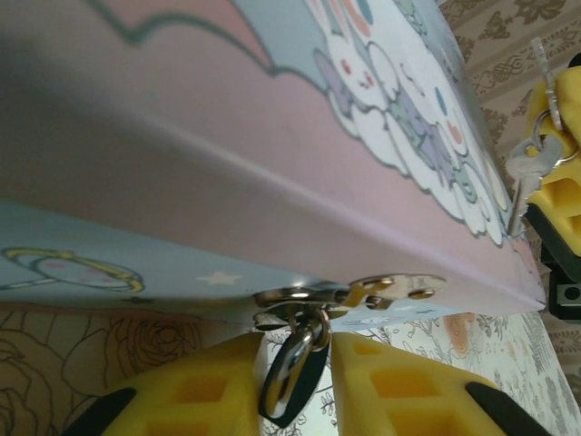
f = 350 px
Depth-wise, the key at (518, 196) or the small padlock at (289, 380): which comes first?
A. the small padlock B. the key
A
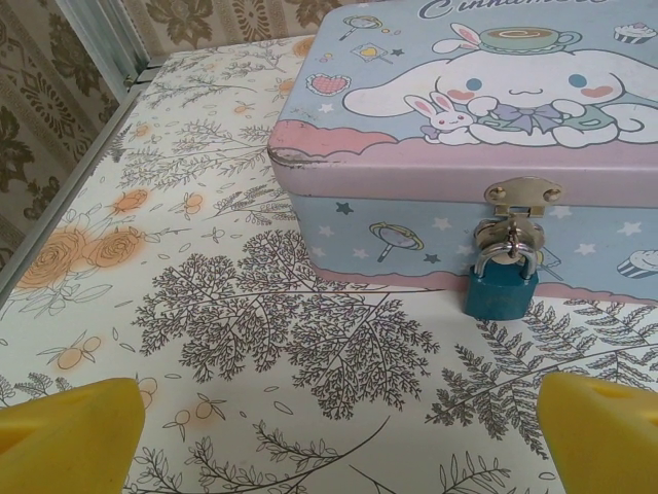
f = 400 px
Depth-wise, the pale blue cartoon tin box at (483, 113) or the metal frame rail at (108, 41): which comes first?
A. the pale blue cartoon tin box B. the metal frame rail
A
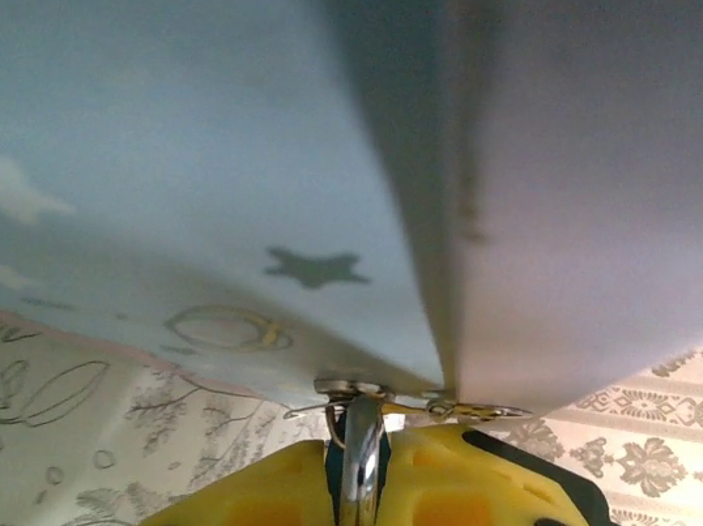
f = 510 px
Depth-wise, the chrome shackle at (359, 478) or the spot at pixel (689, 380): which comes first?
A. the chrome shackle at (359, 478) B. the spot at pixel (689, 380)
A
